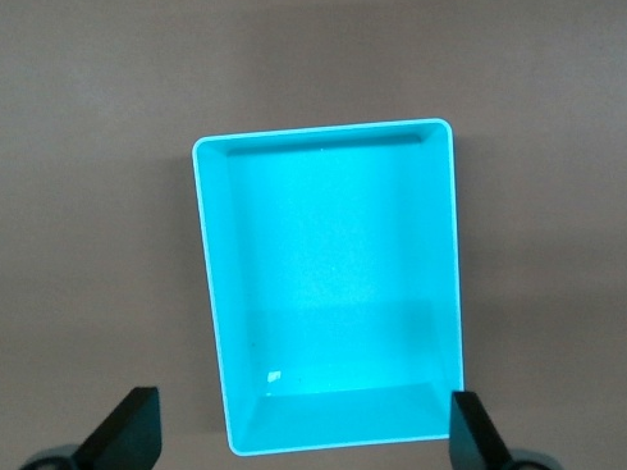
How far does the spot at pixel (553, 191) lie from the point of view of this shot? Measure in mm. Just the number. 548
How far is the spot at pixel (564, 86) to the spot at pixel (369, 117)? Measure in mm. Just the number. 221
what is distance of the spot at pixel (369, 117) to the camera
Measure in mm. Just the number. 545
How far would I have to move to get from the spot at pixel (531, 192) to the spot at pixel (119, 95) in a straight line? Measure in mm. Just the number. 475
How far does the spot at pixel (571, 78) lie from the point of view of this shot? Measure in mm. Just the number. 528
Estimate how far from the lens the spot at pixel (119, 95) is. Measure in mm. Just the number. 553
